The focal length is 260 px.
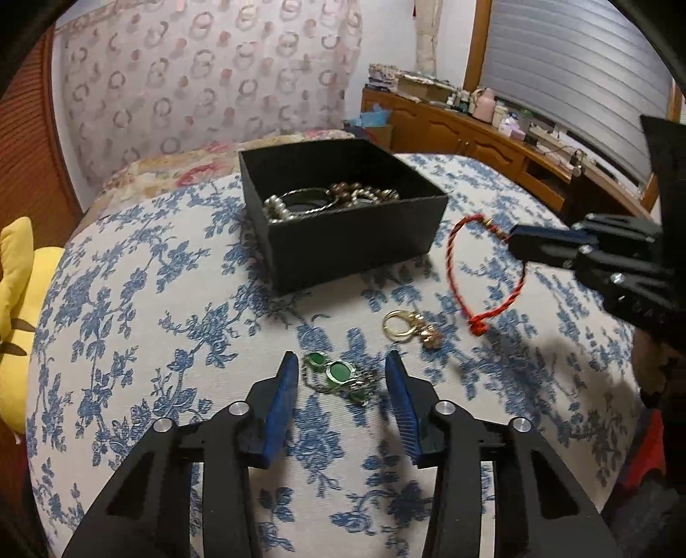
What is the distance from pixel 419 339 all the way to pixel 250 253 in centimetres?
13.7

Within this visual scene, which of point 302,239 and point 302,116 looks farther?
point 302,116

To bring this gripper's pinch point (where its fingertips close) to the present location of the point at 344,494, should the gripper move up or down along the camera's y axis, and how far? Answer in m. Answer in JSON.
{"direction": "down", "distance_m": 0.059}

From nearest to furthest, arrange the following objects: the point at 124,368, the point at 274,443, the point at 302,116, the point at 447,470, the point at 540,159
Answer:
the point at 447,470 → the point at 274,443 → the point at 124,368 → the point at 540,159 → the point at 302,116

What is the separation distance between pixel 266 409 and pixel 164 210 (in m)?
0.257

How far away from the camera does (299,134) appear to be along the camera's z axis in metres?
1.230

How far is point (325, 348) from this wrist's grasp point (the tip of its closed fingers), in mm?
19

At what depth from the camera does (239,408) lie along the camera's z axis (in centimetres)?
7.6

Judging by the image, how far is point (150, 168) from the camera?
2.912 feet

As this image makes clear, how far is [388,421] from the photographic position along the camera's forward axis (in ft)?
0.398

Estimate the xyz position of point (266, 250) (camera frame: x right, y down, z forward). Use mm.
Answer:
(-47, -26, 157)

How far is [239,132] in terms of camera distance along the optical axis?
1.620 metres

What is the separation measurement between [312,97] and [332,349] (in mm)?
2160

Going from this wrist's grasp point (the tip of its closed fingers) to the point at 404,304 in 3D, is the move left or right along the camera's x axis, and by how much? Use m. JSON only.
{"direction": "right", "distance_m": 0.041}

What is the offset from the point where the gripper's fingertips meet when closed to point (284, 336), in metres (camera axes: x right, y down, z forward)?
(-0.033, -0.009, 0.019)

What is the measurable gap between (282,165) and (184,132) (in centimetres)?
191.1

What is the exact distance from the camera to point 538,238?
114 millimetres

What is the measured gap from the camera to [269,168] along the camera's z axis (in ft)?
0.698

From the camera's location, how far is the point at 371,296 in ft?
0.572

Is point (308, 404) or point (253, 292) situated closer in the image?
point (308, 404)

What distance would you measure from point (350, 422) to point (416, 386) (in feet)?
0.152

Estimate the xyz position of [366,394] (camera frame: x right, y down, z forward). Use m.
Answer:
(0.012, 0.053, 0.130)

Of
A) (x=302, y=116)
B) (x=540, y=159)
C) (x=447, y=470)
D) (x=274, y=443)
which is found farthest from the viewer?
(x=302, y=116)

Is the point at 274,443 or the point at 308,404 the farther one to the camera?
the point at 308,404

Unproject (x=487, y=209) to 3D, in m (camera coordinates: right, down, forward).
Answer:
(0.180, -0.102, 0.281)

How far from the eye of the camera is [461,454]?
0.186 ft

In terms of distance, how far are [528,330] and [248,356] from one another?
0.649ft
